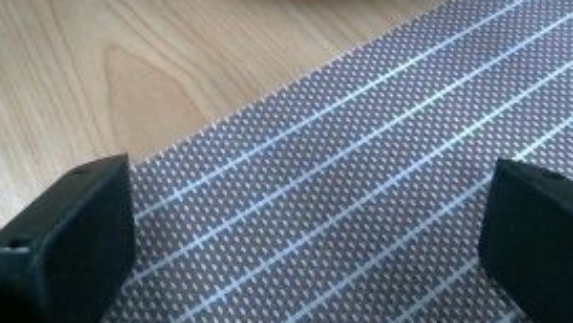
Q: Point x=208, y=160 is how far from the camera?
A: 112 mm
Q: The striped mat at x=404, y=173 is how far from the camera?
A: 115 mm
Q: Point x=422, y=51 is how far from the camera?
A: 135 mm
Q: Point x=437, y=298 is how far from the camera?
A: 100 mm
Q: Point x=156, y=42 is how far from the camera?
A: 130 mm
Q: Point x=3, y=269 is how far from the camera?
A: 59 mm
